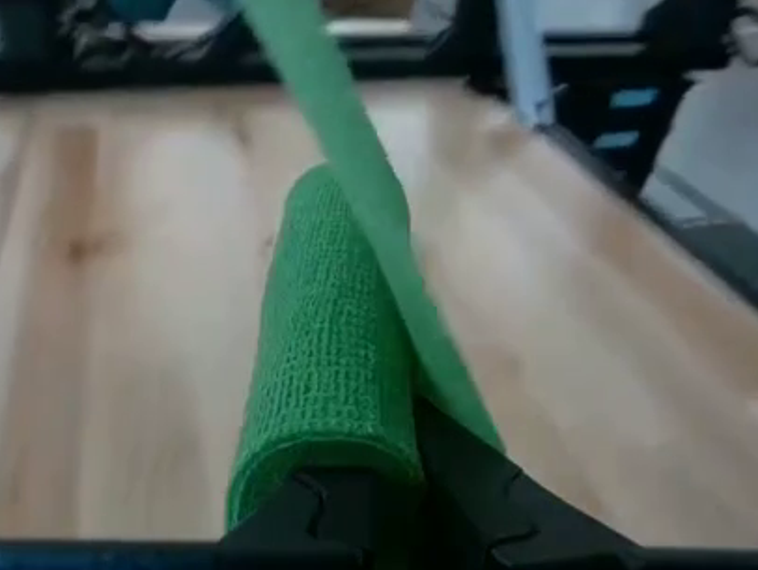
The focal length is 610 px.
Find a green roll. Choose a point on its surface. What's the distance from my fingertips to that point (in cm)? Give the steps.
Where the fingertips would meet: pixel (377, 424), depth ≈ 11.0 cm
Green roll: pixel (331, 378), depth ≈ 8.8 cm
Ahead = object depth − fingertip depth = 8.8 − 11.0 = -2.2 cm
Right of the fingertips ≈ -0.9 cm
Down from the fingertips ≈ -1.0 cm
Total distance = √(ahead² + right² + down²) = √((-2.2)² + (-0.9)² + (-1.0)²) = 2.6 cm
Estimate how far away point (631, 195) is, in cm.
38.5
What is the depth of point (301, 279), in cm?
11.6
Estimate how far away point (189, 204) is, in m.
0.351
